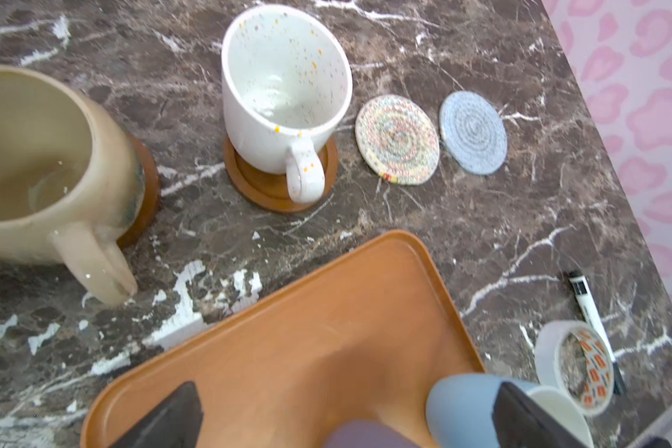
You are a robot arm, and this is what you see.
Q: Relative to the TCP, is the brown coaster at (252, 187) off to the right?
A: No.
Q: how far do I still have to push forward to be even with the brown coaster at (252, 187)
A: Around 19.9 cm.
